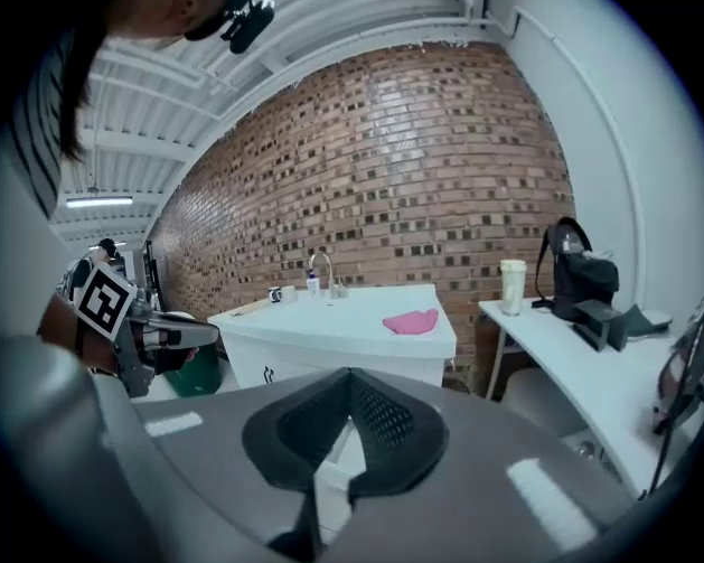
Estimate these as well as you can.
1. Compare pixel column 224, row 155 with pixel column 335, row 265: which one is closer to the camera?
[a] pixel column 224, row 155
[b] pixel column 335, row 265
b
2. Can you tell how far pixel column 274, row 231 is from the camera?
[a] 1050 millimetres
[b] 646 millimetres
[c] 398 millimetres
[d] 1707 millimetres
a
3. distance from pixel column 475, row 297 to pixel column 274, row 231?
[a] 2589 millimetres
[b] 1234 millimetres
b
